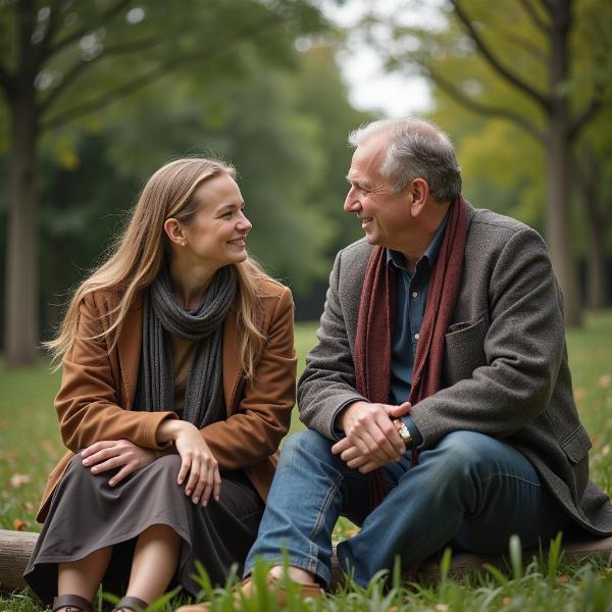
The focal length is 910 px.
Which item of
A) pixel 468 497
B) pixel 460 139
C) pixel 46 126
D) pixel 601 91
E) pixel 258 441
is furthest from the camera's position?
pixel 460 139

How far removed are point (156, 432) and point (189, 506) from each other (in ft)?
1.01

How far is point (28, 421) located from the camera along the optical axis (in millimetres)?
9141

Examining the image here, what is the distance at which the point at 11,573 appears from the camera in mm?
3406

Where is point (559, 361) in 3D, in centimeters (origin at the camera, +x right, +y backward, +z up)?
(84, -301, -18)

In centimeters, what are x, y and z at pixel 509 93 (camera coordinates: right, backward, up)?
(453, -2023, 473)

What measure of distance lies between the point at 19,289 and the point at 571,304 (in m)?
10.1

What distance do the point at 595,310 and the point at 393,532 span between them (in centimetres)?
2834

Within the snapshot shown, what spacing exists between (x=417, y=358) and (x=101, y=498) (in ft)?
3.83

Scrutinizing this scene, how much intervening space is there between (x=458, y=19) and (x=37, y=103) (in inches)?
304

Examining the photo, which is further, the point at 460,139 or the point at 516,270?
the point at 460,139

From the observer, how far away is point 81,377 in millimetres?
3344

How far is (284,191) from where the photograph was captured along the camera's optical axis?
28.8m

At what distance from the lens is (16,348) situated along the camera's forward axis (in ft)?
51.7

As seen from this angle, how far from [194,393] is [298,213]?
26.5 metres

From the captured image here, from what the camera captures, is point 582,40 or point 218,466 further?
point 582,40

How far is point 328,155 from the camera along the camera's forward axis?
3903cm

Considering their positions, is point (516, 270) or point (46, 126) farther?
point (46, 126)

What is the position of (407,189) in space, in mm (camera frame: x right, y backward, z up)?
(364, -3262, 419)

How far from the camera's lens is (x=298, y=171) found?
28.7 m

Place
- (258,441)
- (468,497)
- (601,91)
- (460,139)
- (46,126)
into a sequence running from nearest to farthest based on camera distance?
(468,497) → (258,441) → (601,91) → (46,126) → (460,139)

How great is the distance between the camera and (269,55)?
1600 cm

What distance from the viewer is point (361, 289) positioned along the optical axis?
136 inches
